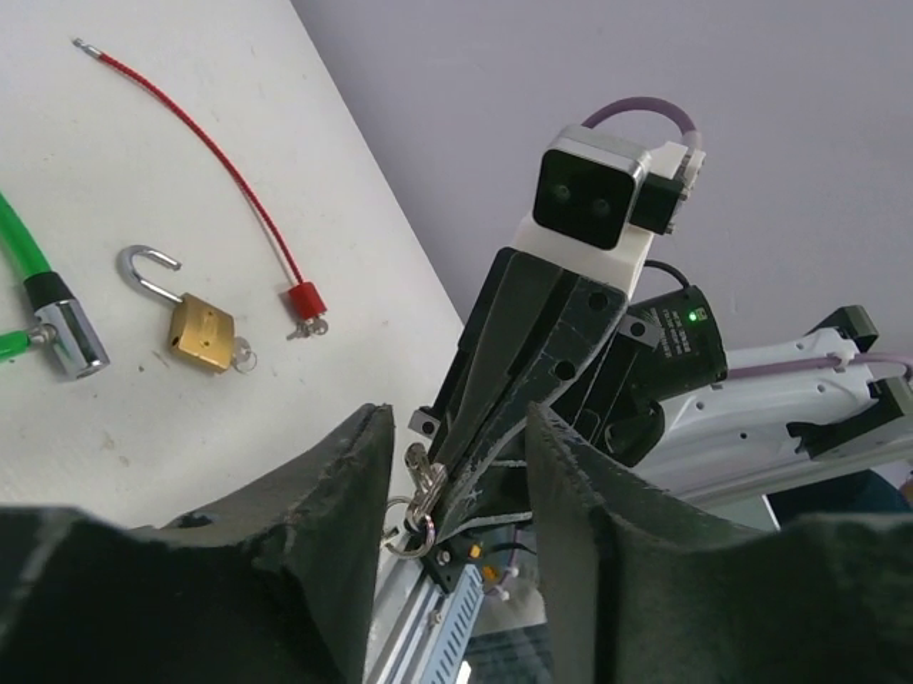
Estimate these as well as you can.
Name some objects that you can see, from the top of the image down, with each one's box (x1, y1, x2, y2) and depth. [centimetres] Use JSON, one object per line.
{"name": "red cable lock", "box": [73, 38, 328, 339], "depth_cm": 48.5}
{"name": "green bike lock", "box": [0, 194, 110, 379], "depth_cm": 29.6}
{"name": "brass padlock", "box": [118, 245, 255, 373], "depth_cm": 37.6}

